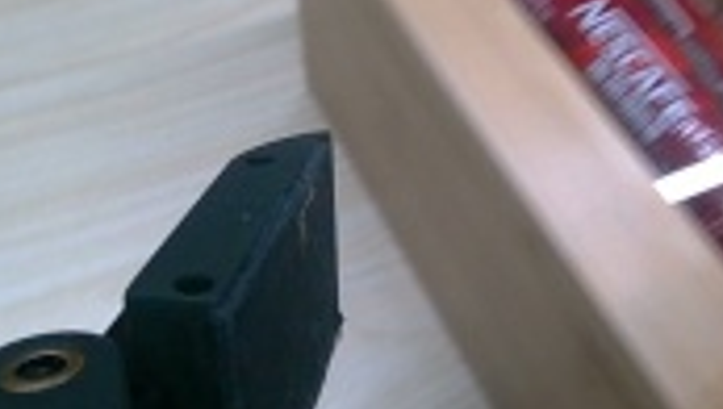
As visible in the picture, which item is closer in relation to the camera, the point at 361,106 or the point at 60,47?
the point at 361,106

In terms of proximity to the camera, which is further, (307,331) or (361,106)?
(361,106)

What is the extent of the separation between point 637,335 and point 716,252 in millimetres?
22

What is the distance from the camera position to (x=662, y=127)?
17.4cm

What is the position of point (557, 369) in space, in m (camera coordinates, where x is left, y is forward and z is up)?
(-0.038, 0.172, -0.032)

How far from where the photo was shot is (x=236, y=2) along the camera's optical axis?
0.31m

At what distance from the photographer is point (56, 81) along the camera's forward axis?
11.55 inches

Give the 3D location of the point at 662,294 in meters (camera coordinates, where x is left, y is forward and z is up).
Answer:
(-0.049, 0.143, -0.015)

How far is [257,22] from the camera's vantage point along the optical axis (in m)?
0.31

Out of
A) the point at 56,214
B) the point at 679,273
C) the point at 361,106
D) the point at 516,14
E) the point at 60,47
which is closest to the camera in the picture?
the point at 679,273

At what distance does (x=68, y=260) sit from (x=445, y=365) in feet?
0.34

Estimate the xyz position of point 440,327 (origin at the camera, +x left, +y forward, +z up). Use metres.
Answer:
(-0.021, 0.238, -0.032)

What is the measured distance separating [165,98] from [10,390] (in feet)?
0.74

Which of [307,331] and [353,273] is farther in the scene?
[353,273]

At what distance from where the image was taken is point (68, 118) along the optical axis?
284 mm

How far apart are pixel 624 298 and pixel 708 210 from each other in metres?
0.03

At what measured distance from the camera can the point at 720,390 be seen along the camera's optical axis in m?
0.13

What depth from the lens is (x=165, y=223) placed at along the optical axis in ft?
0.85

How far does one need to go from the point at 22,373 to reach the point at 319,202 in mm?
33

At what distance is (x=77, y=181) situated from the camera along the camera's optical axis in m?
0.27

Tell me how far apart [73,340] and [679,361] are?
0.10m

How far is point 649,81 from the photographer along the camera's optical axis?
17.8 centimetres

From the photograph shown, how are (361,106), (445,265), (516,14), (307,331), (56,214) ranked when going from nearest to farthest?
(307,331) < (516,14) < (445,265) < (361,106) < (56,214)
